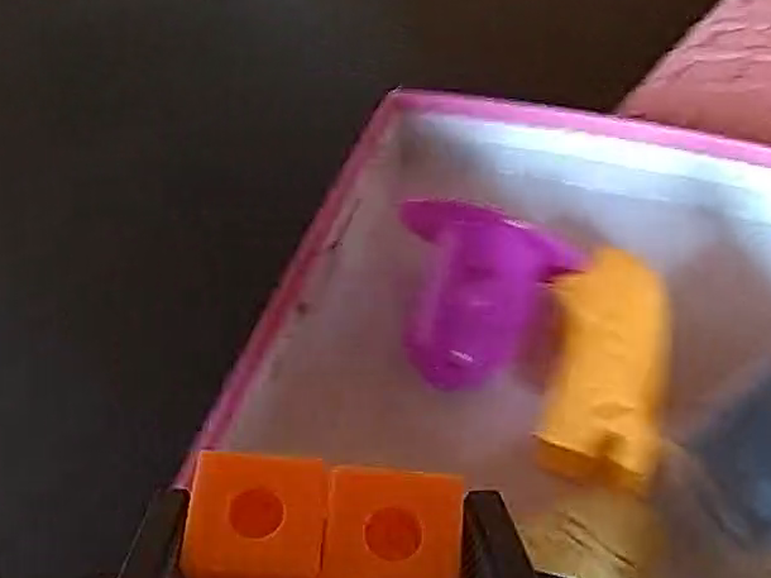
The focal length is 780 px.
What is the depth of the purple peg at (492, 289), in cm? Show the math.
True size ≈ 4.7 cm
Opposite edges: (492, 208), (492, 382)
Size in the image = 382 − 208 = 174 px
Depth = focal length × true size / size in the image = 780 × 4.7 / 174 = 21.1 cm
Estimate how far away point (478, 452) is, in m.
0.21
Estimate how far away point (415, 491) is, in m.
0.11
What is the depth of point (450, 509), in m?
0.11
